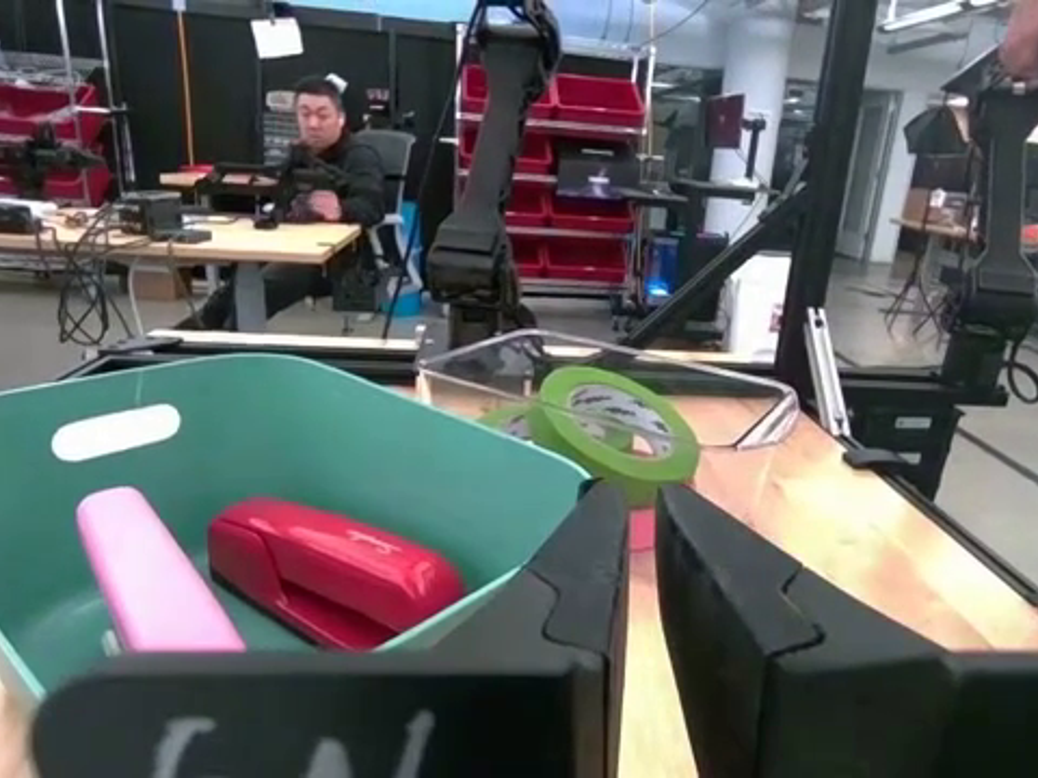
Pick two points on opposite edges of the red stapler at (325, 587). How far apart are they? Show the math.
True size: about 6.1 cm
Edge pixels: (307, 637), (351, 520)
Size in pixels = sqrt((351 - 307)^2 + (637 - 520)^2) = 125 px
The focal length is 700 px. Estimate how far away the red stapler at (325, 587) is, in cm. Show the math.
Depth = focal length * true size / size in pixels = 700 * 6.1 / 125 = 34.2 cm
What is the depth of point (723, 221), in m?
4.52
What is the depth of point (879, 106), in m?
4.97
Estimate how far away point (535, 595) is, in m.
0.07
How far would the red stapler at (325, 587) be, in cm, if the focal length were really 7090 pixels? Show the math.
Depth = focal length * true size / size in pixels = 7090 * 6.1 / 125 = 346.0 cm
